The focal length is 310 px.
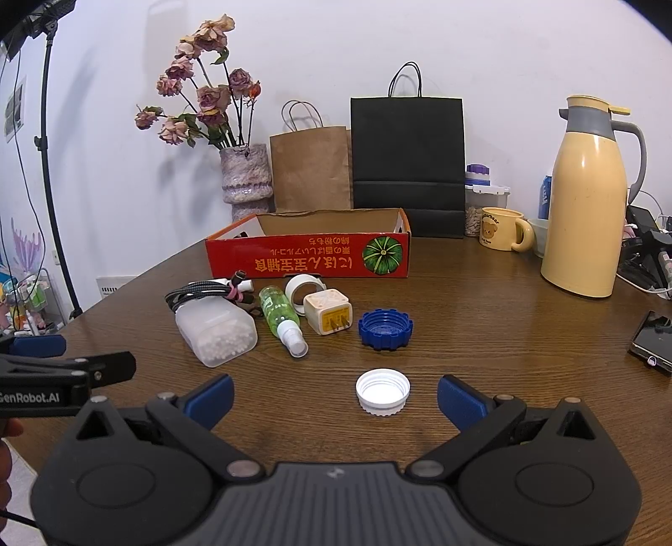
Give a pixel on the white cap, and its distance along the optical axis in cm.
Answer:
[381,392], 22.8 cm

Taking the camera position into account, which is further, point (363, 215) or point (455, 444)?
point (363, 215)

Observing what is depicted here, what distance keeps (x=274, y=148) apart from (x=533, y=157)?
68.9 centimetres

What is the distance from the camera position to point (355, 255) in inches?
18.00

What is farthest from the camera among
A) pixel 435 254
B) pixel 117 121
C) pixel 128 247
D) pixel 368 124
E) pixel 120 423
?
pixel 128 247

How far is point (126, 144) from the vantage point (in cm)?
83.0

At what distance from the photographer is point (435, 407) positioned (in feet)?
0.75

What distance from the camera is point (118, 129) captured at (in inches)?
31.76

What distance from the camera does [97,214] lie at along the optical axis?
0.98 m

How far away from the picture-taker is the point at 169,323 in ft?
1.23

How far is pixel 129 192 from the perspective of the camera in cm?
91.4

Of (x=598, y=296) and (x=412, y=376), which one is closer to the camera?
(x=412, y=376)

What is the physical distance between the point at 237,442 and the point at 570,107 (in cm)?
60.7

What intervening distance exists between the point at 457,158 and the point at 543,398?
55.5cm

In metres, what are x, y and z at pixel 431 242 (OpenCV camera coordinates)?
(0.201, -0.131, 0.643)

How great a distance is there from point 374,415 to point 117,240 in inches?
49.38

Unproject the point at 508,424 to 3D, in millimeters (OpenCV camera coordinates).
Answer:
(43, 31, 66)

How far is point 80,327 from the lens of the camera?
0.38m
